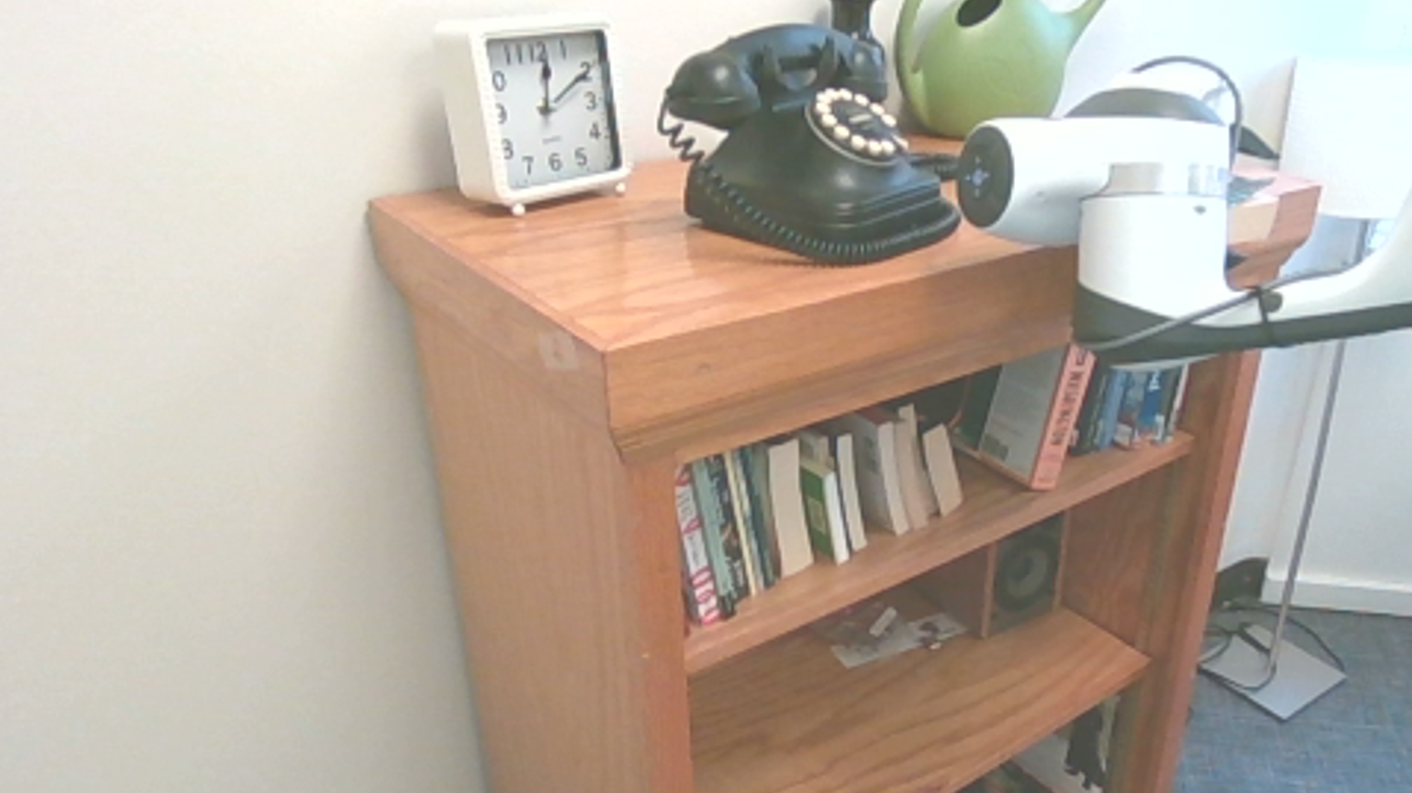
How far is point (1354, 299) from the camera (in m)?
0.70
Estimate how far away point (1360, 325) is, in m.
0.70
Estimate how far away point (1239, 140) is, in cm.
96.2
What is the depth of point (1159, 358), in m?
0.77
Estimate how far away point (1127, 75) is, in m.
0.89
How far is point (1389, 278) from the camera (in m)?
0.68
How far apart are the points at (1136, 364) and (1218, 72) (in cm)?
26.7
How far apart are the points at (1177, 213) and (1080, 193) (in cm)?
6.6
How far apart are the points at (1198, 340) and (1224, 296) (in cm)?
3.2
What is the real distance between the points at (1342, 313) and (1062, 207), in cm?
20.0
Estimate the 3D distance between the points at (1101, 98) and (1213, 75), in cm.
15.9
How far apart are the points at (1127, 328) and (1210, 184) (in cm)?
10.3
